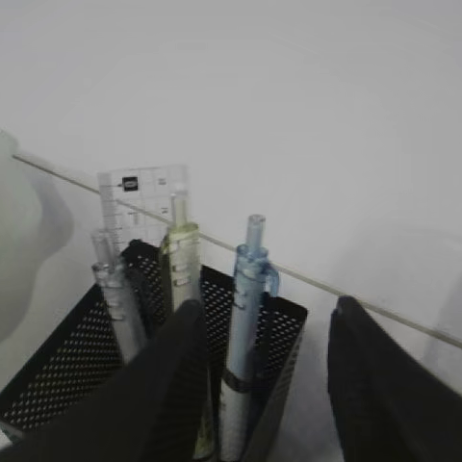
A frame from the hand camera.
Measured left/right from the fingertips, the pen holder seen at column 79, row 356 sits 64 mm to the left.
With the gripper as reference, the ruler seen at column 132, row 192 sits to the left.
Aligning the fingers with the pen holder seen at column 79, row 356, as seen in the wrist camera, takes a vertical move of 40 mm down.
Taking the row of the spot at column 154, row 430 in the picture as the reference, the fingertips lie above it.
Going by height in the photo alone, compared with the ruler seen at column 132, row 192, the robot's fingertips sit lower.
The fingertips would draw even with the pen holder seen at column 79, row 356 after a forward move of 32 mm.
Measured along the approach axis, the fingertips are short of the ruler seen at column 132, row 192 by 51 mm.
